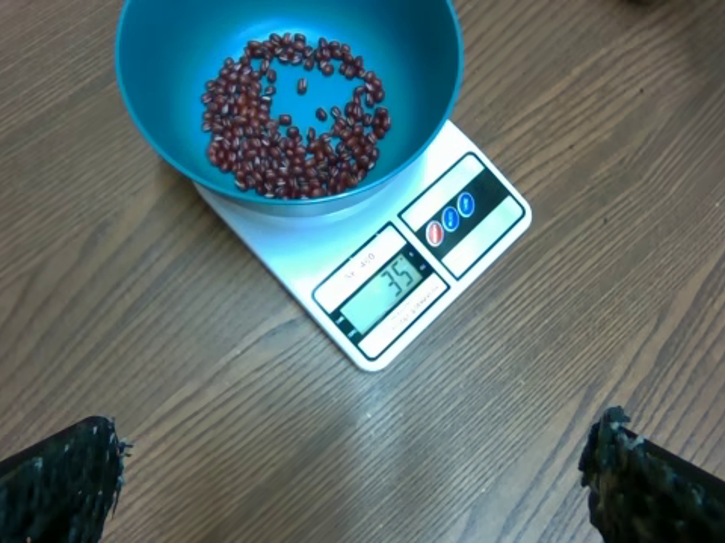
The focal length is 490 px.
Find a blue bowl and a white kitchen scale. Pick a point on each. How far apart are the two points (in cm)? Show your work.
Blue bowl: pixel (178, 36), depth ≈ 27.1 cm
White kitchen scale: pixel (376, 263), depth ≈ 29.7 cm
Difference in the image plane ≈ 16.7 cm
Depth difference = 29.7 − 27.1 = 2.6 cm
Straight-line distance = √(difference in the image plane² + depth difference²) = √(16.7² + 2.6²) = 16.9 cm
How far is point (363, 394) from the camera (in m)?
0.297
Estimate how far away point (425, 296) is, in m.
0.299
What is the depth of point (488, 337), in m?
0.311
